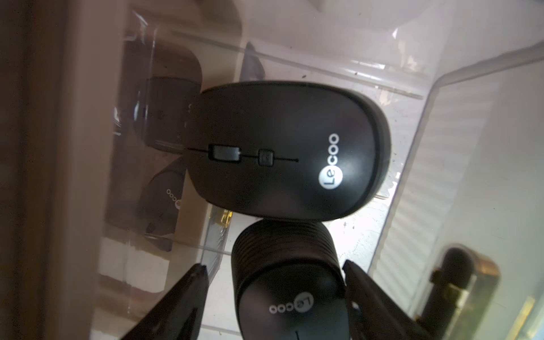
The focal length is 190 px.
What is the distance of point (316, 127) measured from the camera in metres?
0.082

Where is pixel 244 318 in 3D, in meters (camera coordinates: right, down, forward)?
(-0.014, 0.068, 0.091)

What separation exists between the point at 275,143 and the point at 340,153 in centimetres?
2.9

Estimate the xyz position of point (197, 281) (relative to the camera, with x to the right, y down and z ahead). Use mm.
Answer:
(-34, 49, 86)

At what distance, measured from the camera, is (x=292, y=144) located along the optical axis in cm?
8.5

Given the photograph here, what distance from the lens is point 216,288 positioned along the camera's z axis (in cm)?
23.1

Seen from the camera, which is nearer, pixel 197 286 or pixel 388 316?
pixel 388 316

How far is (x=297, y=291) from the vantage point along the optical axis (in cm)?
8.8

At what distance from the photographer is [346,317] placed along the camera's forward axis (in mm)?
93

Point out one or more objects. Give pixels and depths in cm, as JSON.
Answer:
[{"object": "black mouse", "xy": [288, 297], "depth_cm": 8.8}]

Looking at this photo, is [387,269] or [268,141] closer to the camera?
[268,141]

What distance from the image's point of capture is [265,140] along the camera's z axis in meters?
0.087

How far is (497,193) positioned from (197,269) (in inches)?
10.70

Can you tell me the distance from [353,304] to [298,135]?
0.246ft

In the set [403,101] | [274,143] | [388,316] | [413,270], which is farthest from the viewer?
[413,270]

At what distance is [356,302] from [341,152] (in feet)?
0.202

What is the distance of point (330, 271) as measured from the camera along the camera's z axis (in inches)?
3.49

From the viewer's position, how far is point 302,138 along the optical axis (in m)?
0.084
